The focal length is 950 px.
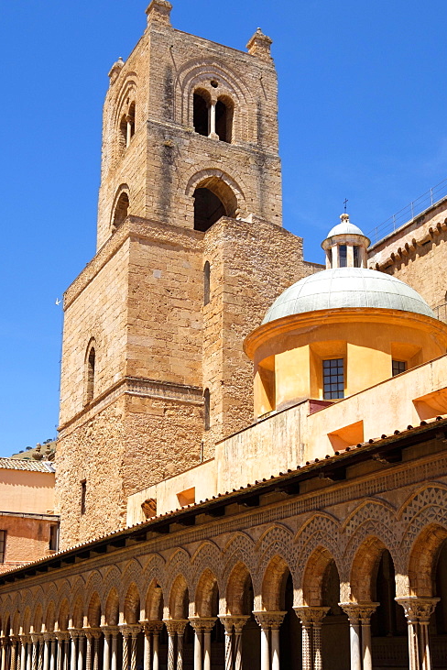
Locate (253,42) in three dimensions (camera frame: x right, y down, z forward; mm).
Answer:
(1223, -11987, 39033)

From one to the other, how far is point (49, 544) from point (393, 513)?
2874cm

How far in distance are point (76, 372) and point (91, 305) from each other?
8.52ft

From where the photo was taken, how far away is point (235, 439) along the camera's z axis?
73.6 ft

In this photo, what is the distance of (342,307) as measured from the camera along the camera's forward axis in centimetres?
2155

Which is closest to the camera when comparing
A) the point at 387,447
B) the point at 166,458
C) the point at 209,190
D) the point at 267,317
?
the point at 387,447

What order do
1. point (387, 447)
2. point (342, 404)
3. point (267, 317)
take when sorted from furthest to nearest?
point (267, 317) > point (342, 404) > point (387, 447)

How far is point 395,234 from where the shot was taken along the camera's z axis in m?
30.5

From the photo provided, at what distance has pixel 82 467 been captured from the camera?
33.0m

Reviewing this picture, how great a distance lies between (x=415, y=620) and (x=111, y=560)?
12.6 m

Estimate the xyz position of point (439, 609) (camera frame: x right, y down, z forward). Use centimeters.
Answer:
(394, 500, 1719)

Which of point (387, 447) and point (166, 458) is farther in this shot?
point (166, 458)

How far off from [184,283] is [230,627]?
16229 mm

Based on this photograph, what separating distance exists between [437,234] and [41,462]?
24.1m

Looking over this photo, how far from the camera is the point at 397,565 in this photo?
12.9 metres

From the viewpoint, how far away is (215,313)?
31.1m

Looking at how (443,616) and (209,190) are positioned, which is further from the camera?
(209,190)

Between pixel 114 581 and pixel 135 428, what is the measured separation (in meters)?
6.79

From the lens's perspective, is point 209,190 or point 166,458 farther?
point 209,190

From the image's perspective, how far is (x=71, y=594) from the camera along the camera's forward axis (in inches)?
1057

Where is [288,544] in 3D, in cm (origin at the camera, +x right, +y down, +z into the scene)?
(107, 348, 1568)

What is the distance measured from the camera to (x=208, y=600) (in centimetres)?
1903

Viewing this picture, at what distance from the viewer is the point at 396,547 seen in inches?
509
